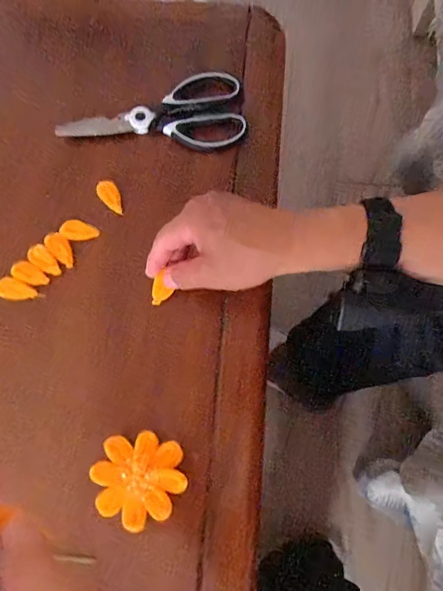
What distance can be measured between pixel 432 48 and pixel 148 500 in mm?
792

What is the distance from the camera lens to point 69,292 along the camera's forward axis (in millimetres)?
409

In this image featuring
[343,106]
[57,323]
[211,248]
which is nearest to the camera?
[211,248]

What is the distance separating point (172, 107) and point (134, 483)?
0.372 meters

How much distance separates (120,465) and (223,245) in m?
0.207

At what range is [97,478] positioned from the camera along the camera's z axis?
351 millimetres

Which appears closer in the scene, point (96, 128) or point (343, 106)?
point (96, 128)

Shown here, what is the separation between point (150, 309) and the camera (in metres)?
0.406

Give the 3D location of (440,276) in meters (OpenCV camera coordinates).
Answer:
(0.167, -0.015, 0.314)

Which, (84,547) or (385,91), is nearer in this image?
(84,547)

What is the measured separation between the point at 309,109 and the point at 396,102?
0.166 m

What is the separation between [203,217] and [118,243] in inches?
5.16

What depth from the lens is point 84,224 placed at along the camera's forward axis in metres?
0.419

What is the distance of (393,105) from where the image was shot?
800mm

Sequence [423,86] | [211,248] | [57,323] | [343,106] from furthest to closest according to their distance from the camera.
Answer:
[343,106], [423,86], [57,323], [211,248]

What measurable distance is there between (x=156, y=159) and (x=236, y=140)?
8.7 centimetres

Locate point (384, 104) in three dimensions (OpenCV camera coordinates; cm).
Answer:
(31.9, -37.3, 80.6)

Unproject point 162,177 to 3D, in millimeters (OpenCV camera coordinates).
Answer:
(-61, -124, 433)

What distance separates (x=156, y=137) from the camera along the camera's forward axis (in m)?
0.438

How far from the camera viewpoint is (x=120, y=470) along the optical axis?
0.353m

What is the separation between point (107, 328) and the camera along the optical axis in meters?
0.407

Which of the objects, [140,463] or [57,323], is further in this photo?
[57,323]

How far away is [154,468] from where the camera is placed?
353 mm
